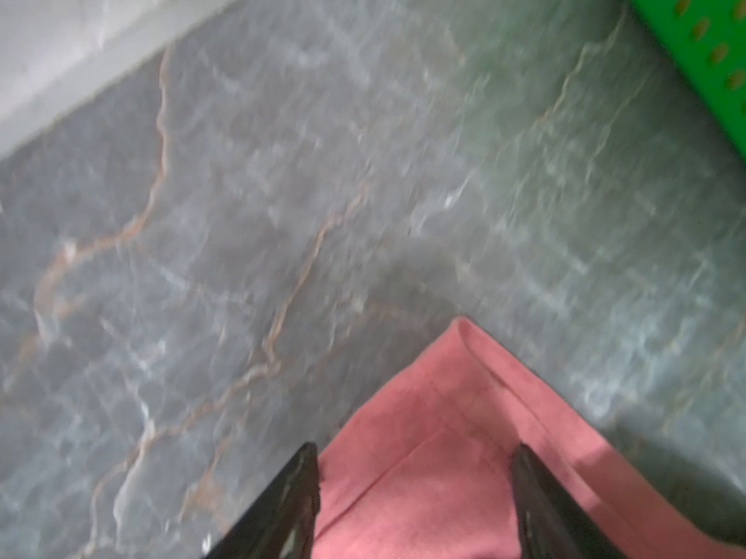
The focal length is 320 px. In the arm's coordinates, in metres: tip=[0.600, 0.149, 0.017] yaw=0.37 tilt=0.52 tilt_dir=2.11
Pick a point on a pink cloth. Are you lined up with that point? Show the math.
Pink cloth: pixel (414, 466)
Spot straight below the gripper: (413, 452)
Offset right in the image ≈ -0.001 m
Offset up in the image ≈ -0.004 m
Image right, in the arm's axes = (cos(yaw), sin(yaw)) = (cos(0.37), sin(0.37)) = (0.932, 0.362)
Image up, in the arm's axes = (-sin(yaw), cos(yaw)) = (-0.362, 0.932)
Move = offset right * image right + offset up * image up = -0.001 * (0.932, 0.362) + (-0.004) * (-0.362, 0.932) = (0.001, -0.004) m
Goal = tip + move = (0.600, 0.149) + (0.001, -0.004) = (0.601, 0.145) m
Length of the move = sqrt(0.001^2 + (-0.004)^2) = 0.004 m
Lined up (within 0.02 m)? 0.004 < 0.02, so yes
